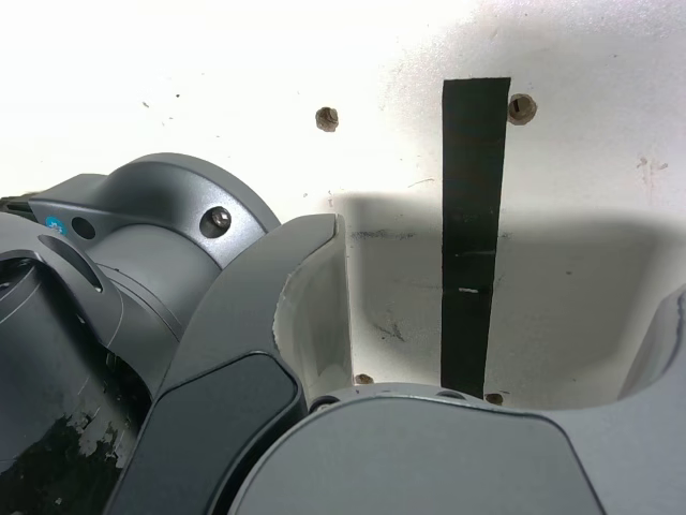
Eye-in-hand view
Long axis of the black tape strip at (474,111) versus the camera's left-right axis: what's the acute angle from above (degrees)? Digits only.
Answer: 83
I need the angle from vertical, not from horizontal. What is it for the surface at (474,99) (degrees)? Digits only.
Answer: 89
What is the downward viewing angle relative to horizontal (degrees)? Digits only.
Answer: 53
